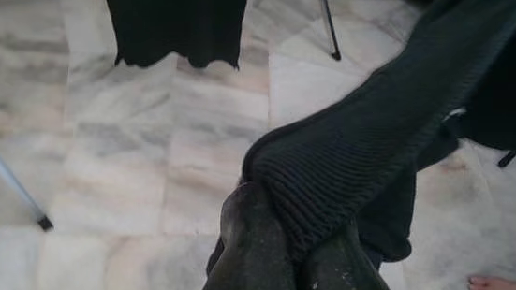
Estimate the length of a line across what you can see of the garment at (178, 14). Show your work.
Real size ≈ 31.8 cm
Edge pixels: (111, 14), (243, 14)
Size in the image = 243 − 111 = 132 px
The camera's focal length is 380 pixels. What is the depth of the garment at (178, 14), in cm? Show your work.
Distance = focal length × real size ÷ size in the image = 380 × 31.8 ÷ 132 = 91.5 cm
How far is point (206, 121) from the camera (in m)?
1.052
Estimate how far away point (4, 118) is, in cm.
98.8
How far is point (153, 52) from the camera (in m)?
1.022
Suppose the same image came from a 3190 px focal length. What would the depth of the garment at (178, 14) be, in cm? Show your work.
Distance = focal length × real size ÷ size in the image = 3190 × 31.8 ÷ 132 = 768.5 cm
